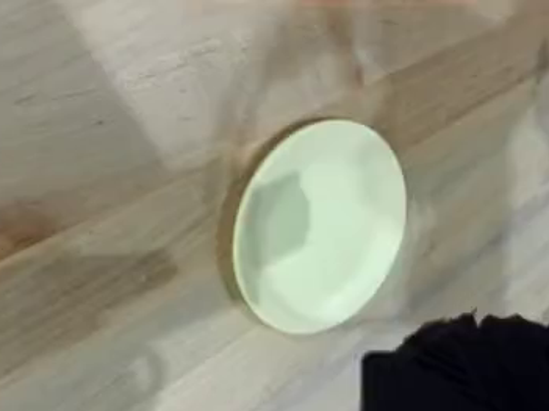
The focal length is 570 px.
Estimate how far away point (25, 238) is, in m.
0.212
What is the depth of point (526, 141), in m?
0.412
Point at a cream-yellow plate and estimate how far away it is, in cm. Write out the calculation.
Pixel: (318, 227)
Opposite edges: (276, 329), (363, 125)
Size in pixels = sqrt((363 - 276)^2 + (329 - 125)^2) = 222 px
Physical size: about 11.6 cm
Depth = focal length * physical size / size in pixels = 570 * 11.6 / 222 = 29.8 cm
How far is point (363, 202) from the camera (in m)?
0.316
